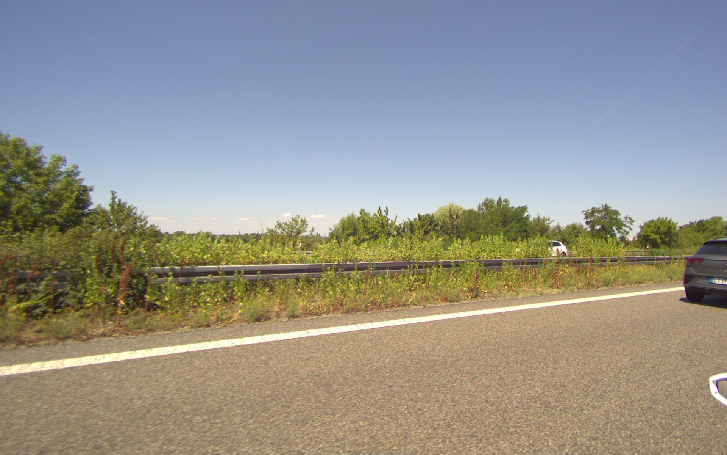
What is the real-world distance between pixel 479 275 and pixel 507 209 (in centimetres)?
4031

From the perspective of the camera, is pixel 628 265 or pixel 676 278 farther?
pixel 628 265

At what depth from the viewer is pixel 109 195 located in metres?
26.7

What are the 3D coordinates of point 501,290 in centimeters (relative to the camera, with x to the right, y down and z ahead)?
(343, 146, 945)

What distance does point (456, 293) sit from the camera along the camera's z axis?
8.99 metres

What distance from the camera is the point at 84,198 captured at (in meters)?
27.4

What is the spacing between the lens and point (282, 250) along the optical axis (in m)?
7.98

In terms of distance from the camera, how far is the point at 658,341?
5.34 meters

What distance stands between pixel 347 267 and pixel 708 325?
681cm

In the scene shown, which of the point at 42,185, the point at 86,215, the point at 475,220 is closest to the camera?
the point at 42,185

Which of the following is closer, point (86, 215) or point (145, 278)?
point (145, 278)

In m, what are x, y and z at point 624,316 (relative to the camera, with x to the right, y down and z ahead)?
(4.81, 1.54, 6.93)

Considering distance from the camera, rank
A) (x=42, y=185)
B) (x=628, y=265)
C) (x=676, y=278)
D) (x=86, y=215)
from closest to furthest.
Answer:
(x=676, y=278), (x=628, y=265), (x=42, y=185), (x=86, y=215)

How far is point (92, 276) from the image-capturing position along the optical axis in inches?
232

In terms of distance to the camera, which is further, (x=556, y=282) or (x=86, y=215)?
(x=86, y=215)

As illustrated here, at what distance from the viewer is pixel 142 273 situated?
6.49 meters

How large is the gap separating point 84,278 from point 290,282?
3.77 meters

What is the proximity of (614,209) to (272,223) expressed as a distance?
52.8 meters

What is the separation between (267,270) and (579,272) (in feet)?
33.2

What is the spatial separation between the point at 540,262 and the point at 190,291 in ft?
32.2

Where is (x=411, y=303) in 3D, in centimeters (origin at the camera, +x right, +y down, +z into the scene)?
(94, 147, 779)

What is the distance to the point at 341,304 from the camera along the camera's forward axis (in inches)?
276

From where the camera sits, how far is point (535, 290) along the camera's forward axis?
9.79 m
